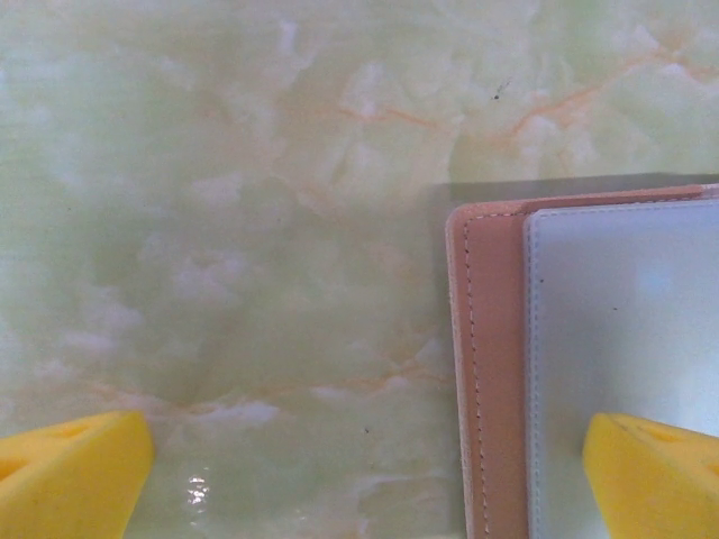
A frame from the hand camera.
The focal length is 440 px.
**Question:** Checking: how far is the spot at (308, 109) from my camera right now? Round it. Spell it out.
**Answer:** ten centimetres

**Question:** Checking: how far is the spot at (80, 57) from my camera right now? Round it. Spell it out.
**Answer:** nine centimetres

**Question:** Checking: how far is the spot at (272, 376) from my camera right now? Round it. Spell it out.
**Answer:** ten centimetres

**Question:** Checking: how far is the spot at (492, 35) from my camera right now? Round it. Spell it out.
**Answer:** ten centimetres

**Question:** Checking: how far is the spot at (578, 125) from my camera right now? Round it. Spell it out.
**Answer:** ten centimetres

